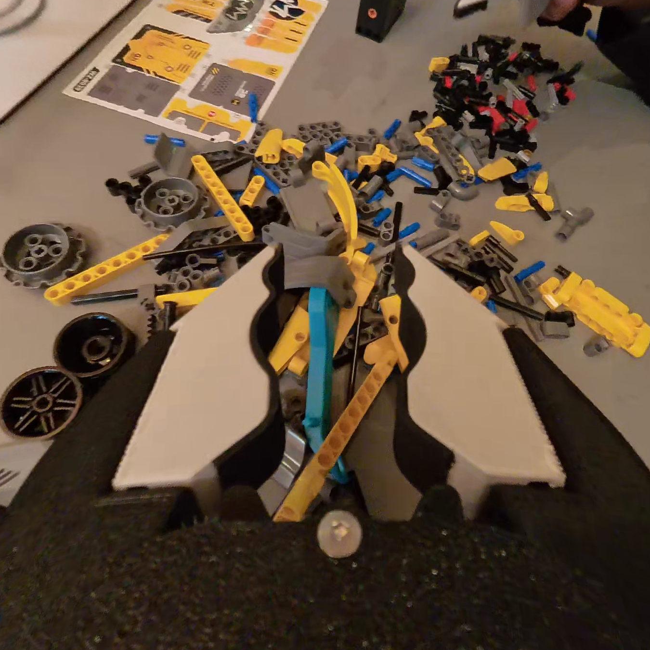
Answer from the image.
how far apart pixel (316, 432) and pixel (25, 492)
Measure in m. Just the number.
0.121
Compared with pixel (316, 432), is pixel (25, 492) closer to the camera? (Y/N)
Y
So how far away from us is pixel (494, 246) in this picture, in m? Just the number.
0.238
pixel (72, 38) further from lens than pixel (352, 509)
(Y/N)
Y
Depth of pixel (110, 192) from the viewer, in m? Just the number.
0.228
